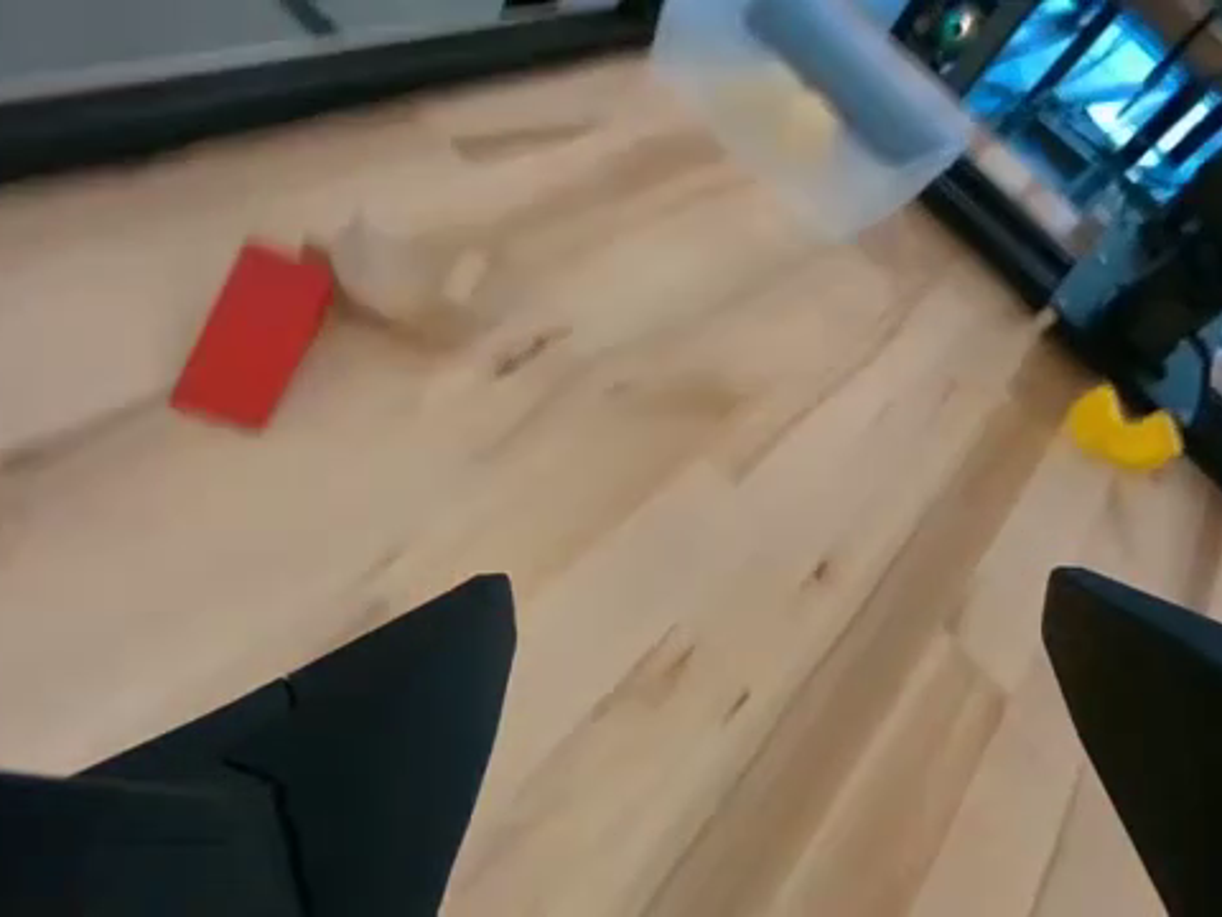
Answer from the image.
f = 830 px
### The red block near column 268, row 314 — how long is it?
~2.4 inches

